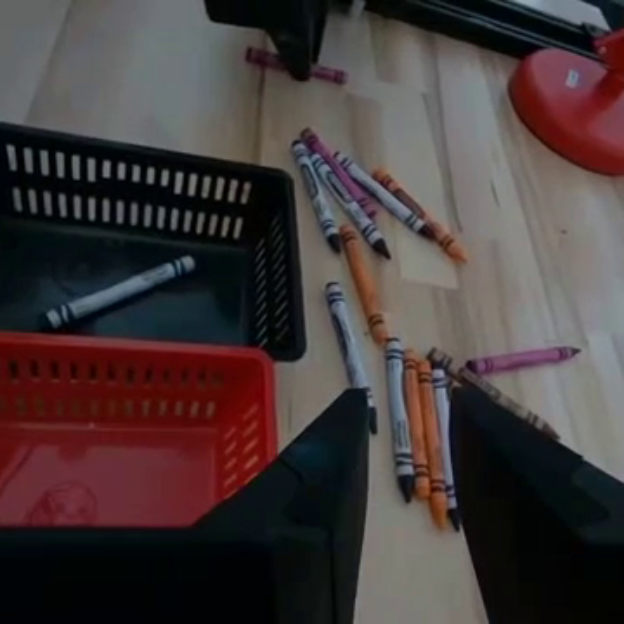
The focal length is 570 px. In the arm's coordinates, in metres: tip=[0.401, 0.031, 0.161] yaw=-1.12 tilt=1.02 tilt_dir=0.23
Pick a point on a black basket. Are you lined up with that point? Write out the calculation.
Black basket: at (106, 174)
Spot straight below the gripper: (246, 575)
Offset right in the image ≈ -0.097 m
Offset up in the image ≈ 0.168 m
Image right, in the arm's axes = (cos(yaw), sin(yaw)) = (cos(-1.12), sin(-1.12)) = (0.436, -0.900)
Image up, in the arm's axes = (-sin(yaw), cos(yaw)) = (0.900, 0.436)
Move = offset right × image right + offset up × image up = -0.097 × (0.436, -0.900) + 0.168 × (0.900, 0.436) = (0.109, 0.161) m
New position = tip + move = (0.401, 0.031) + (0.109, 0.161) = (0.510, 0.192) m
Distance to move = √(0.109² + 0.161²) = 0.194 m
Lined up (within 0.02 m)? 0.194 ≥ 0.02, so no
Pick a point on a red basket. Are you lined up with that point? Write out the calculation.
Red basket: at (19, 375)
Spot straight below the gripper: (246, 575)
Offset right in the image ≈ -0.101 m
Offset up in the image ≈ 0.057 m
Image right, in the arm's axes = (cos(yaw), sin(yaw)) = (cos(-1.12), sin(-1.12)) = (0.436, -0.900)
Image up, in the arm's axes = (-sin(yaw), cos(yaw)) = (0.900, 0.436)
Move = offset right × image right + offset up × image up = -0.101 × (0.436, -0.900) + 0.057 × (0.900, 0.436) = (0.007, 0.116) m
New position = tip + move = (0.401, 0.031) + (0.007, 0.116) = (0.408, 0.147) m
Distance to move = √(0.007² + 0.116²) = 0.116 m
Lined up (within 0.02 m)? 0.116 ≥ 0.02, so no
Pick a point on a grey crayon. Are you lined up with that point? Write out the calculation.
Grey crayon: at (118, 290)
Spot straight below the gripper: (246, 575)
Offset right in the image ≈ -0.079 m
Offset up in the image ≈ 0.123 m
Image right, in the arm's axes = (cos(yaw), sin(yaw)) = (cos(-1.12), sin(-1.12)) = (0.436, -0.900)
Image up, in the arm's axes = (-sin(yaw), cos(yaw)) = (0.900, 0.436)
Move = offset right × image right + offset up × image up = -0.079 × (0.436, -0.900) + 0.123 × (0.900, 0.436) = (0.076, 0.125) m
New position = tip + move = (0.401, 0.031) + (0.076, 0.125) = (0.477, 0.156) m
Distance to move = √(0.076² + 0.125²) = 0.146 m
Lined up (within 0.02 m)? 0.146 ≥ 0.02, so no
